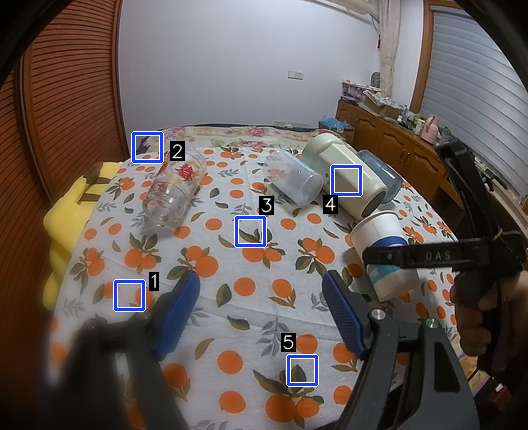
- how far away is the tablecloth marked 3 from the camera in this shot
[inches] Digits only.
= 9.7
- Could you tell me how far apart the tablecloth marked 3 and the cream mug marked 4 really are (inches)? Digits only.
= 5.9
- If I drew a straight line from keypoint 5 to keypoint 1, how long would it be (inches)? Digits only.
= 6.9
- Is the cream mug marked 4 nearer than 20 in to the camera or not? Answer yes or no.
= yes
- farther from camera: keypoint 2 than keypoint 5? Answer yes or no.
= yes
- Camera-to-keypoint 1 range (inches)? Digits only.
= 6.3
